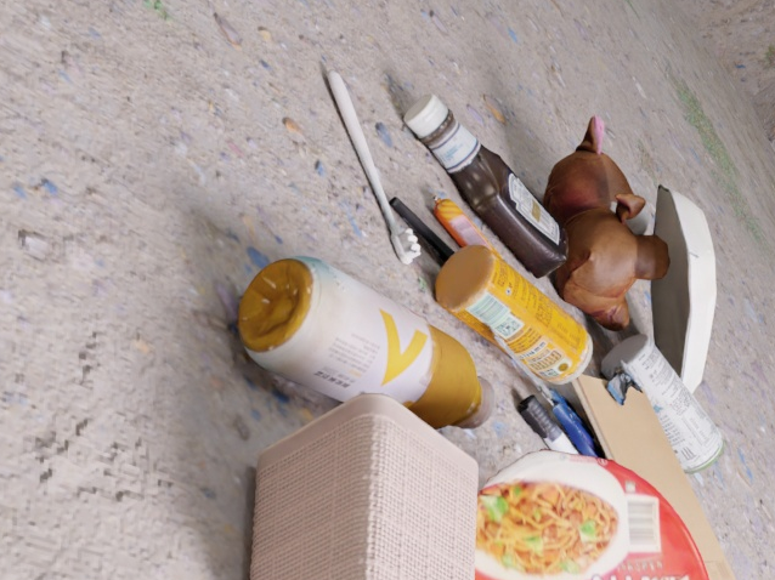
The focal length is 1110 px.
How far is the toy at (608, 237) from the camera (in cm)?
113.8
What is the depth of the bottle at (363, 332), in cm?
67.3
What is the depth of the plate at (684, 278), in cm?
114.4
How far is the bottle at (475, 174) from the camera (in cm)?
102.2
